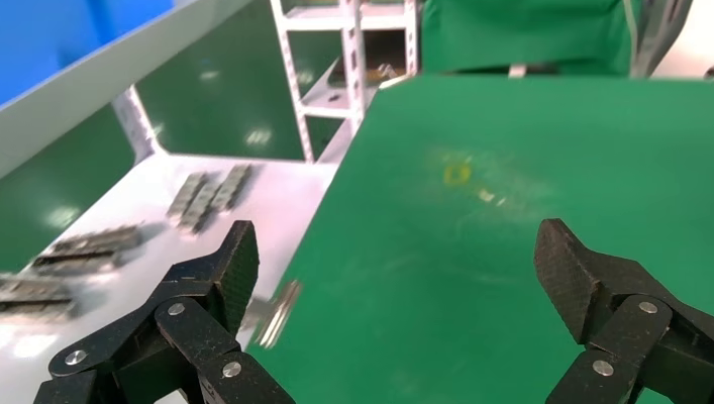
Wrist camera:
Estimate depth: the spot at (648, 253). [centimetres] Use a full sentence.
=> The spot at (648, 253) appears at a camera distance of 44.6 centimetres.
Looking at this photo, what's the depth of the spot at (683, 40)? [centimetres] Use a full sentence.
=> Measured from the camera, the spot at (683, 40) is 163.3 centimetres away.
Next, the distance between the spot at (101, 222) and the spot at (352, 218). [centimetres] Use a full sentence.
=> Going straight from the spot at (101, 222) to the spot at (352, 218) covers 46.9 centimetres.
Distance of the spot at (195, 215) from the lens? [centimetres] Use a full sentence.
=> From the viewpoint of this photo, the spot at (195, 215) is 71.1 centimetres away.
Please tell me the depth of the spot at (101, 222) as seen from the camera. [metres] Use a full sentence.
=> The camera sees the spot at (101, 222) at a depth of 0.735 metres.
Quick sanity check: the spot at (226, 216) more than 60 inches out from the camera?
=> No.
